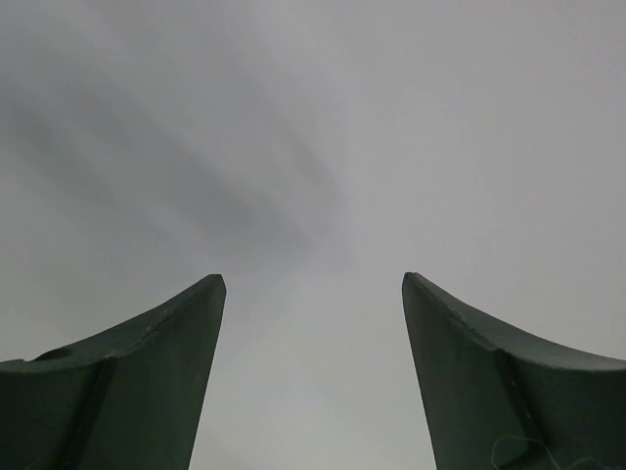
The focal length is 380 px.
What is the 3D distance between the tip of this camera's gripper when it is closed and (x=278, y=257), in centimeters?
6.3

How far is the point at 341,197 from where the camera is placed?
203mm

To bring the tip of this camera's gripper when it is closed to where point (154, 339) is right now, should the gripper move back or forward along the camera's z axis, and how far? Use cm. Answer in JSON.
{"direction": "back", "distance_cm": 6.3}

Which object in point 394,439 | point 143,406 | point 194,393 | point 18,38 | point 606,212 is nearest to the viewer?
point 143,406

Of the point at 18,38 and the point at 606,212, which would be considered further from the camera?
the point at 606,212

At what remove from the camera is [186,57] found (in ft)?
0.56

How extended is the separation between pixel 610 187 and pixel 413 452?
226 mm

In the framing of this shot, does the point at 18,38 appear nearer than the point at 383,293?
Yes

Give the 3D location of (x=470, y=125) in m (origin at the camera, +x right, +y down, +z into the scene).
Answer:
(0.085, -0.053, 0.200)

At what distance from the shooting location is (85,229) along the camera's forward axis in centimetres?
18.8

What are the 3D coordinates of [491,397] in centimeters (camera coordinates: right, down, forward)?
(3.7, 3.5, 7.5)

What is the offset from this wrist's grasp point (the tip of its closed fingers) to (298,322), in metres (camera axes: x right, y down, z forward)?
(-0.006, 0.039, 0.076)

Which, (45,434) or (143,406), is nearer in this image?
(45,434)

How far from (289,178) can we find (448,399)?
5.08 inches

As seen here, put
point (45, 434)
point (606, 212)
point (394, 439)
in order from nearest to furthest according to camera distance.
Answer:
point (45, 434)
point (606, 212)
point (394, 439)

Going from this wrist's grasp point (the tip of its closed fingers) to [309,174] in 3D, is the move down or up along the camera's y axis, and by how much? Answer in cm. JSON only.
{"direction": "up", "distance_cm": 4.4}

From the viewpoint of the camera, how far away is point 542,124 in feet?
0.68

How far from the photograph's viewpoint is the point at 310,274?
0.712ft

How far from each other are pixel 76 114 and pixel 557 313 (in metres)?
0.31

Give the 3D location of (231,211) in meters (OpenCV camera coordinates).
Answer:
(-0.041, -0.008, 0.197)

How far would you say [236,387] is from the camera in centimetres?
23.2

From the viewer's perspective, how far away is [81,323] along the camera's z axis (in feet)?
0.67

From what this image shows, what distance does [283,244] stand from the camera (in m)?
0.21

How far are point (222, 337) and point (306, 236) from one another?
78 millimetres

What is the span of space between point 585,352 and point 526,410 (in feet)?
0.07

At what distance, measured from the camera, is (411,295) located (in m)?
0.14

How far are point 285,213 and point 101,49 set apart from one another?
0.11m
